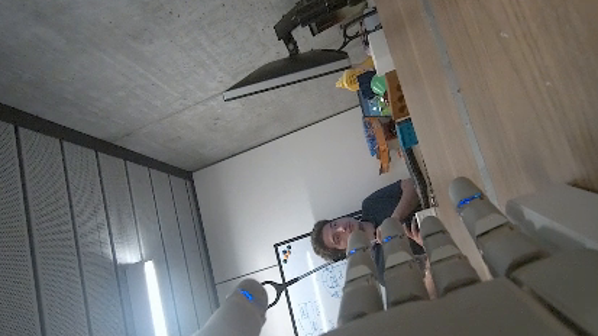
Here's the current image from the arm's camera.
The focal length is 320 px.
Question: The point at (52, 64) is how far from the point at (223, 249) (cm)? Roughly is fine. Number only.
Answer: 152

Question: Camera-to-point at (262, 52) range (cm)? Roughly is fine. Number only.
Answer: 169

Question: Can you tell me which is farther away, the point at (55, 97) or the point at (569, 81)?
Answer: point at (55, 97)

